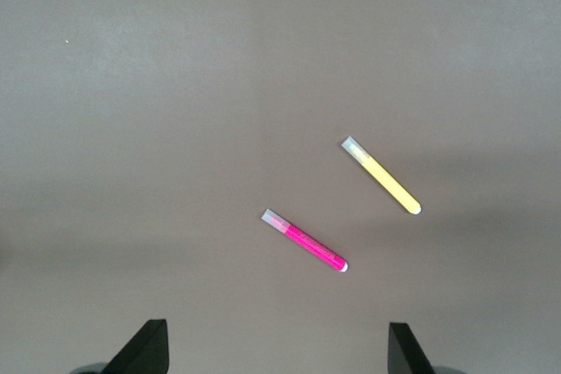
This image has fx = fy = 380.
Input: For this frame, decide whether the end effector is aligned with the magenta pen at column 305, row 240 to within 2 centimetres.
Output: no
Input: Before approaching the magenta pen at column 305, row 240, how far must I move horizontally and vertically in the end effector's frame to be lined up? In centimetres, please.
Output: right: 1 centimetre and down: 4 centimetres
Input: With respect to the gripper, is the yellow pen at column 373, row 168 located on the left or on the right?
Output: right
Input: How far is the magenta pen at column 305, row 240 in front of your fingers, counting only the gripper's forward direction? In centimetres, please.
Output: 32 centimetres
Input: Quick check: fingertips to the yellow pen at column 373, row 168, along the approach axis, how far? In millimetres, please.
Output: 305 millimetres
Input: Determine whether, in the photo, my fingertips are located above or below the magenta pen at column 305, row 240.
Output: below
